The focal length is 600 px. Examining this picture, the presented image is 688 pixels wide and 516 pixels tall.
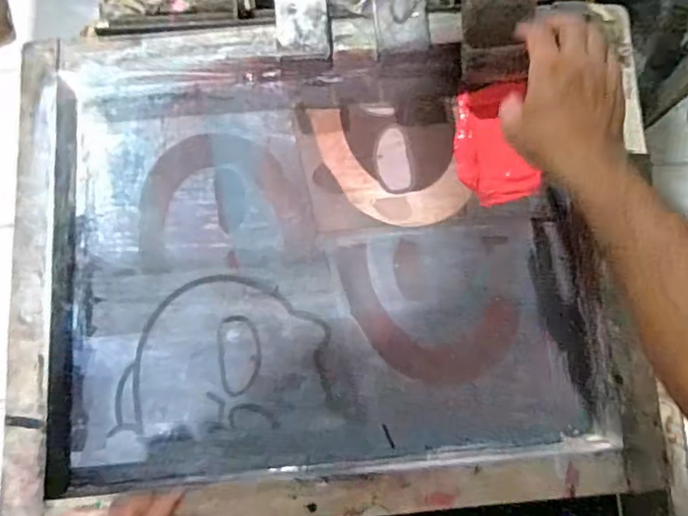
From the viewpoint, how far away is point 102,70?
0.62 m

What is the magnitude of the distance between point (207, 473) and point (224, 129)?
0.34 meters

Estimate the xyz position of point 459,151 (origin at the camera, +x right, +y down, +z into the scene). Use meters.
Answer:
(0.120, -0.109, 0.612)

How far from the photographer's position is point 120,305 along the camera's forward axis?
59.4cm

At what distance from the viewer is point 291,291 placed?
0.59 m

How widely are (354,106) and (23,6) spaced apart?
53.54 inches

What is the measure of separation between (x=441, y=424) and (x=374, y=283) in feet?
0.49

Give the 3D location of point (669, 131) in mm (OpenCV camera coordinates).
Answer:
(784, -304, 1400)

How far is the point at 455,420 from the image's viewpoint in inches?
22.07

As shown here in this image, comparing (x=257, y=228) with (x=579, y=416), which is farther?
(x=257, y=228)

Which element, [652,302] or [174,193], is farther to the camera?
[174,193]

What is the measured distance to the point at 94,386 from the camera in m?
0.58

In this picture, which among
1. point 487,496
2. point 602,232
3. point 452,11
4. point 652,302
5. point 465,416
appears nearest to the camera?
point 652,302

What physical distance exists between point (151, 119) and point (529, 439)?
498 mm

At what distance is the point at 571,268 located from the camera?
57.7 cm

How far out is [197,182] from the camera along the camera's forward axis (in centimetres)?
62.8

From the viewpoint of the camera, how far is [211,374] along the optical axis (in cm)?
58.0

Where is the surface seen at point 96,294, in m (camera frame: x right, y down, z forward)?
(-0.243, 0.037, 0.598)

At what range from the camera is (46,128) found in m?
0.60

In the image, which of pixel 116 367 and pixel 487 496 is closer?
pixel 487 496

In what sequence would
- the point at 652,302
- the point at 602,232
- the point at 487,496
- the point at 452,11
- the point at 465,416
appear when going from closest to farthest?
the point at 652,302 → the point at 602,232 → the point at 487,496 → the point at 465,416 → the point at 452,11

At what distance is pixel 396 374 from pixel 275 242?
7.08 inches

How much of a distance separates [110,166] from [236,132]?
133 millimetres
